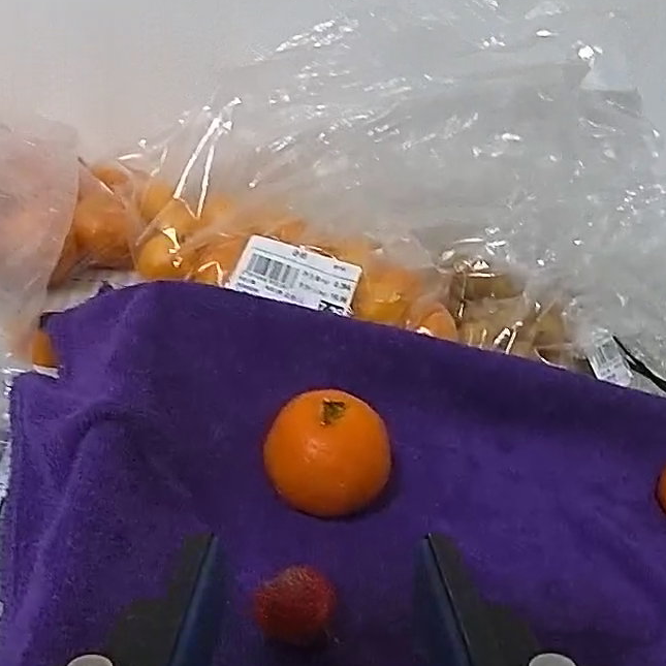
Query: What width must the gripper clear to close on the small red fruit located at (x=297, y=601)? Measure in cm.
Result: 2.2
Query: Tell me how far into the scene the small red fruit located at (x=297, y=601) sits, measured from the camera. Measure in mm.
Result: 163
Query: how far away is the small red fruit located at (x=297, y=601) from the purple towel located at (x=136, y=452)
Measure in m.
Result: 0.062
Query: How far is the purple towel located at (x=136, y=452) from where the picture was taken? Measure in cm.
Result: 17.6
